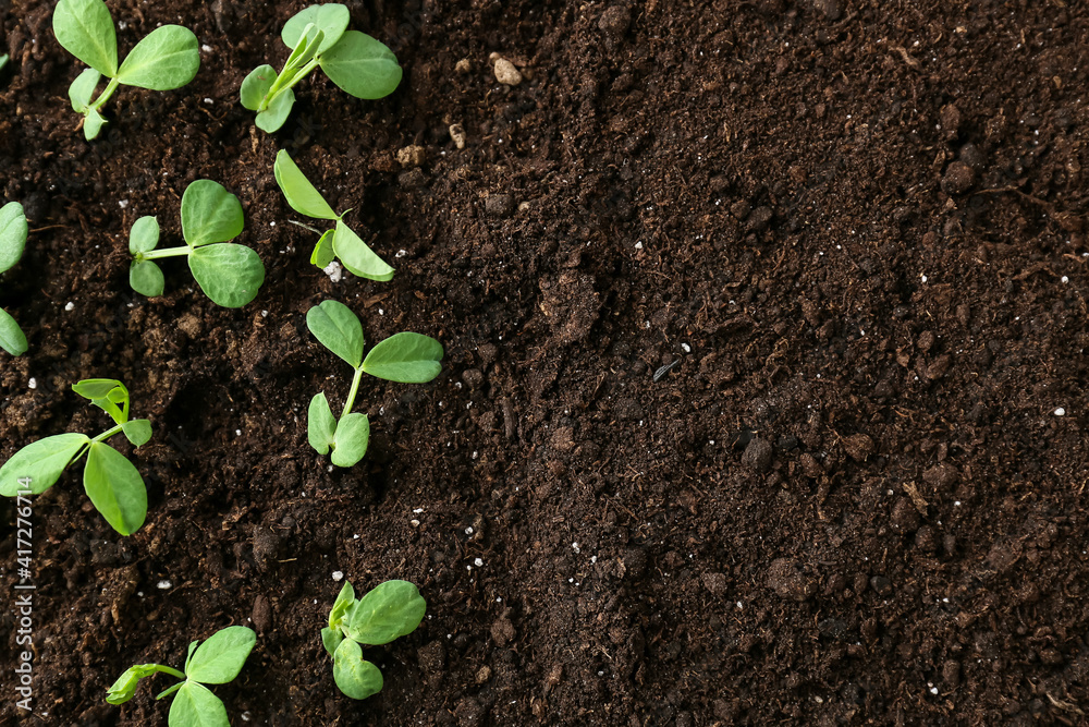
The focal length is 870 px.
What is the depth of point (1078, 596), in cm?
21.9
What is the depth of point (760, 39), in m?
0.234
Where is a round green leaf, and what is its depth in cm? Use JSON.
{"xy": [114, 488], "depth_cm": 21.6}
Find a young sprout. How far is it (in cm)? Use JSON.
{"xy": [378, 364], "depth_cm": 22.3}
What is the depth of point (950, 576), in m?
0.223
